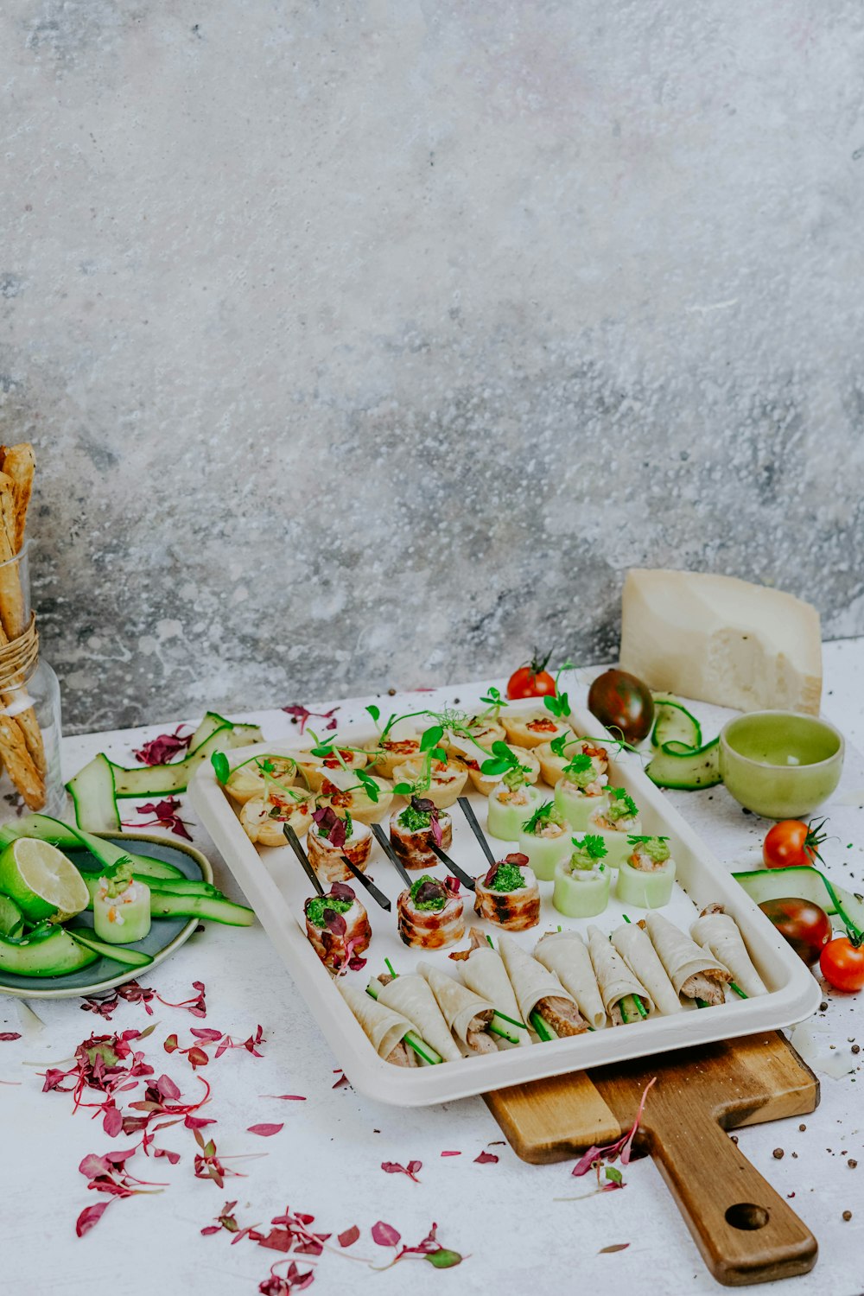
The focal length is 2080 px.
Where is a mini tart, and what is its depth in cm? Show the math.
Pixel: (496, 778)
Opposite edges: (467, 775), (539, 762)
Size in the image = √((539 − 467)² + (775 − 762)²) = 73 px
True size ≈ 4.8 cm
Depth = focal length × true size ÷ size in the image = 2080 × 4.8 ÷ 73 = 136.8 cm
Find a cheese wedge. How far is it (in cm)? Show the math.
Pixel: (721, 640)
Opposite edges: (623, 612), (820, 671)
Size in the image = √((820 − 623)² + (671 − 612)²) = 206 px
True size ≈ 14.9 cm
Depth = focal length × true size ÷ size in the image = 2080 × 14.9 ÷ 206 = 150.4 cm
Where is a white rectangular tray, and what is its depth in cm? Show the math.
Pixel: (511, 1063)
Opposite edges: (248, 897), (817, 985)
Size in the image = √((817 − 248)² + (985 − 897)²) = 576 px
True size ≈ 32.8 cm
Depth = focal length × true size ÷ size in the image = 2080 × 32.8 ÷ 576 = 118.4 cm
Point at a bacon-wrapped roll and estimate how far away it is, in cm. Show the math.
Pixel: (337, 927)
Opposite edges: (333, 883), (344, 971)
Size in the image = √((344 − 333)² + (971 − 883)²) = 89 px
True size ≈ 5.1 cm
Depth = focal length × true size ÷ size in the image = 2080 × 5.1 ÷ 89 = 119.2 cm
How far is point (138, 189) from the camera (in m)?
1.357
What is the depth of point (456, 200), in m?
1.421
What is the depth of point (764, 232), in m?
1.499
